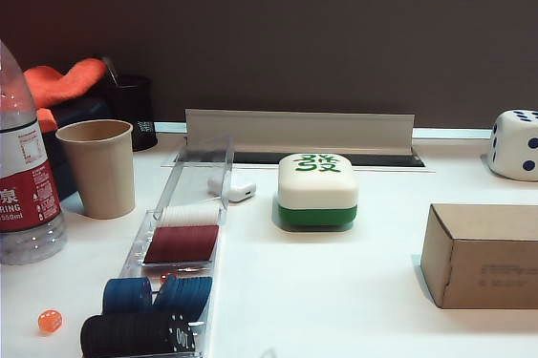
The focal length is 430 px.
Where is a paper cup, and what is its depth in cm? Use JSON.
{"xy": [98, 166], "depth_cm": 45.0}
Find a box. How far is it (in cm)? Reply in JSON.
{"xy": [521, 254], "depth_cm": 34.2}
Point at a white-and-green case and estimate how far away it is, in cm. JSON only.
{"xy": [317, 190], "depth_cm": 44.7}
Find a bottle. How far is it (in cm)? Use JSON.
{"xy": [24, 168], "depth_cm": 37.1}
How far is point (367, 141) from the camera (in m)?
0.720
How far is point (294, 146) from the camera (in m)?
0.716
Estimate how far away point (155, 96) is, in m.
0.717
